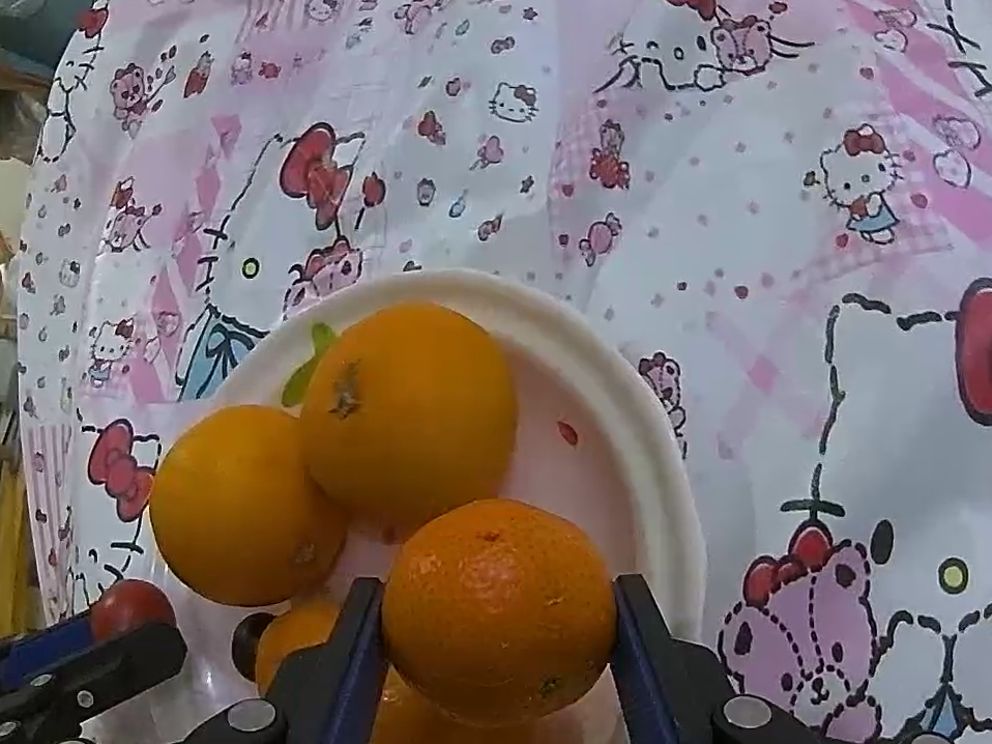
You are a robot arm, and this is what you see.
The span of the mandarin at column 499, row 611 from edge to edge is 1.6 in.
